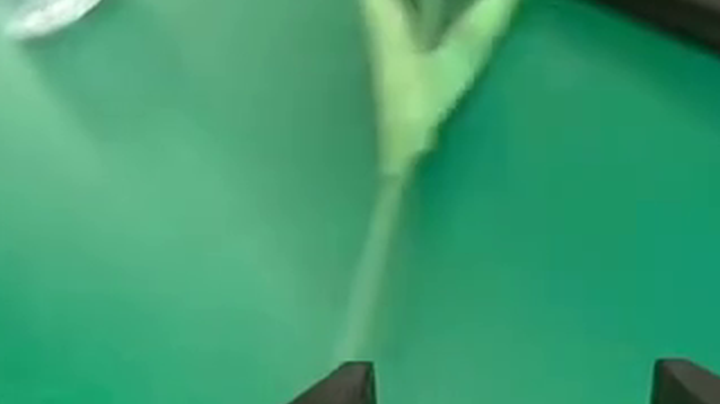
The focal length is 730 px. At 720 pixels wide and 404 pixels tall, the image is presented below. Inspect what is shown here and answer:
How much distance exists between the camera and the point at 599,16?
0.26 metres

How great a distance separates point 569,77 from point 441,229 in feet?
0.23

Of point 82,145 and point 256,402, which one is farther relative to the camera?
point 82,145

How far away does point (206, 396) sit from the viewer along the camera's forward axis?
206mm

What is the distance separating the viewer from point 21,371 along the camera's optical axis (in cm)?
23.7

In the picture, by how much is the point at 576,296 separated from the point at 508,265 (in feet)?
0.07

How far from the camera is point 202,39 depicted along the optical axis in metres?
0.33

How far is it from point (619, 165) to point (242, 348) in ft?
0.40

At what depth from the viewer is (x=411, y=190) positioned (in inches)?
9.13

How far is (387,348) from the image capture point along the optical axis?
0.642ft

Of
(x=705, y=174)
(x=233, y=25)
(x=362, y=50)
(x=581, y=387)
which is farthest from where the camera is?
(x=233, y=25)

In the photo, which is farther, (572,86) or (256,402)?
(572,86)

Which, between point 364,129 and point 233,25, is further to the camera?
point 233,25

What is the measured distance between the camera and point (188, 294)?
9.24 inches

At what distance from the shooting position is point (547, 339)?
0.18 metres

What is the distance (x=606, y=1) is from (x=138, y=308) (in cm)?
19.0

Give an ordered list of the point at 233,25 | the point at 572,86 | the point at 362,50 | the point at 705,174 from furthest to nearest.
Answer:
1. the point at 233,25
2. the point at 362,50
3. the point at 572,86
4. the point at 705,174

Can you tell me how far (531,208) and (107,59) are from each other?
223mm

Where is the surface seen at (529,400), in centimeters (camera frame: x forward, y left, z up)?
(17.2, -4.1, -4.8)

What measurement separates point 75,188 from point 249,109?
7.3 cm

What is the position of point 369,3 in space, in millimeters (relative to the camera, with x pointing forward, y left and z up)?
(271, -4, 70)

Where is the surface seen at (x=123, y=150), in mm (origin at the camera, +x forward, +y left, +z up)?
(299, 91, 19)

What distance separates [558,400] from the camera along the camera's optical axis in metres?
0.17
